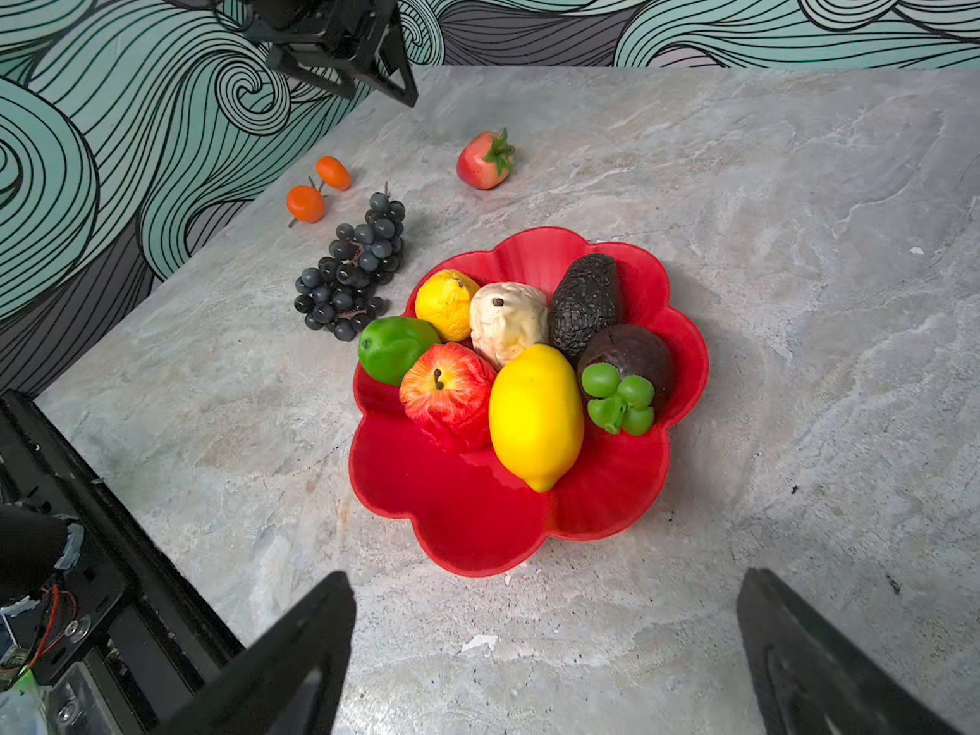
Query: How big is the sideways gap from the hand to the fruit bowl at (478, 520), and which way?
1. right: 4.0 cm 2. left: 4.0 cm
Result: 2.
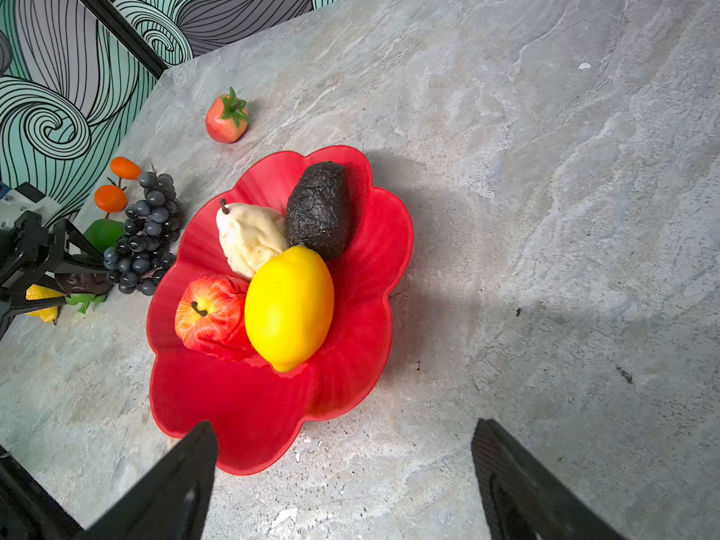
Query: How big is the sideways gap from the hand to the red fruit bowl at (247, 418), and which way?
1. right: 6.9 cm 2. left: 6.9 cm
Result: 2.
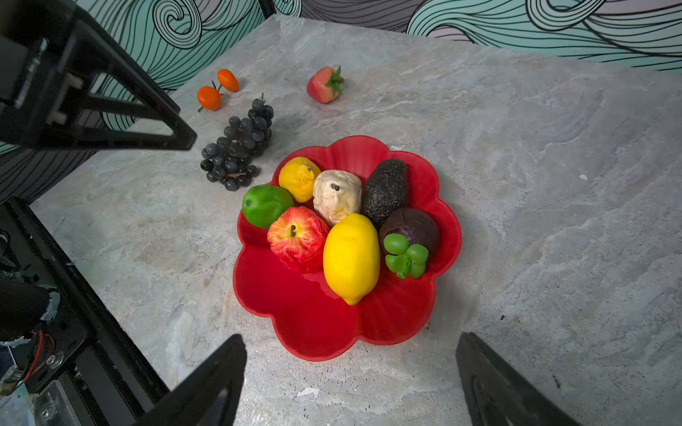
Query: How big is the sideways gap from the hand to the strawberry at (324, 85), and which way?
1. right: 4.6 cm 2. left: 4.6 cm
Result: 2.
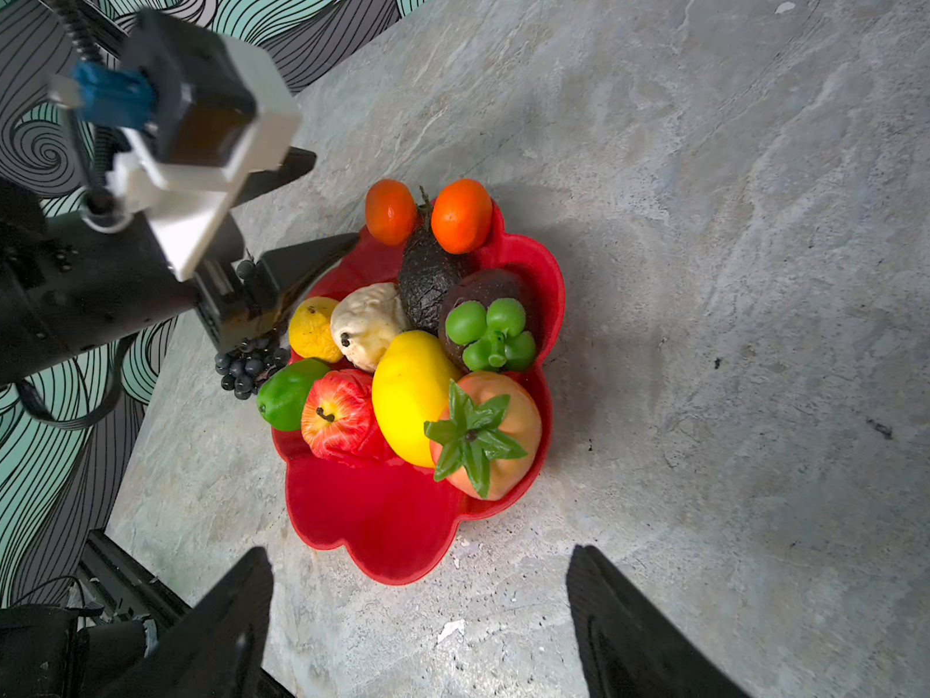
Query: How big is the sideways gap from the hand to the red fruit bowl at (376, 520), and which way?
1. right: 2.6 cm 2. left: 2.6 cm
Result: 2.
